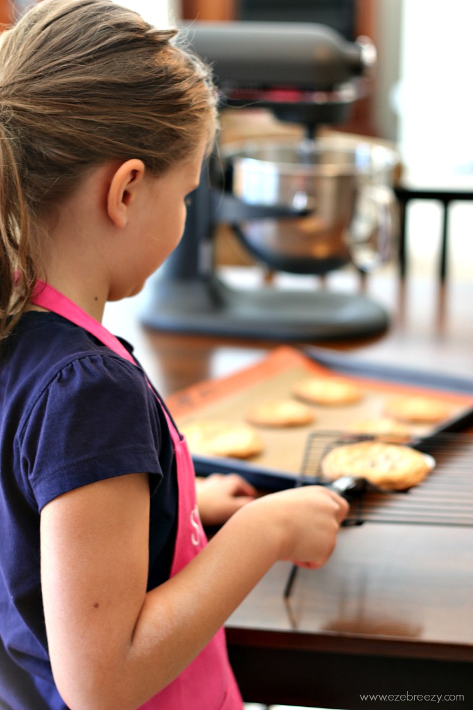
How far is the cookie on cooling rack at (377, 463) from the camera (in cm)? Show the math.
Opposite edges: (324, 457), (429, 473)
Physical size ≈ 11.0 cm
Apparent size = √((429 − 324)² + (473 − 457)²) = 106 px
Focal length ≈ 1630 px
Depth = focal length × physical size / apparent size = 1630 × 11.0 / 106 = 169.2 cm
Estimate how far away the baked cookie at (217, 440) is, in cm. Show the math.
Opposite edges: (184, 436), (262, 443)
Physical size ≈ 8.7 cm
Apparent size = √((262 − 184)² + (443 − 436)²) = 78 px
Depth = focal length × physical size / apparent size = 1630 × 8.7 / 78 = 181.8 cm
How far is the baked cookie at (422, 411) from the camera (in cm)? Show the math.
Opposite edges: (384, 408), (451, 412)
Physical size ≈ 7.9 cm
Apparent size = √((451 − 384)² + (412 − 408)²) = 67 px
Depth = focal length × physical size / apparent size = 1630 × 7.9 / 67 = 192.2 cm
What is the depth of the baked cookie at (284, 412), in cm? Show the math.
Opposite edges: (247, 417), (312, 413)
Physical size ≈ 7.6 cm
Apparent size = √((312 − 247)² + (417 − 413)²) = 65 px
Depth = focal length × physical size / apparent size = 1630 × 7.6 / 65 = 190.6 cm
